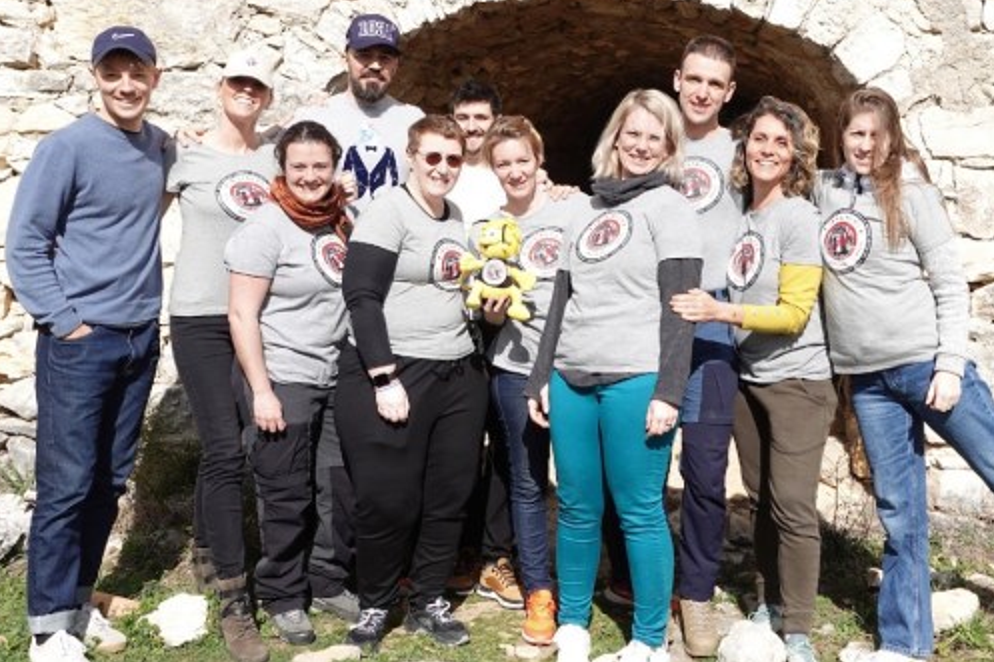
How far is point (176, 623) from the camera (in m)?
3.311
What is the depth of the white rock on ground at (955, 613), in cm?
339.8
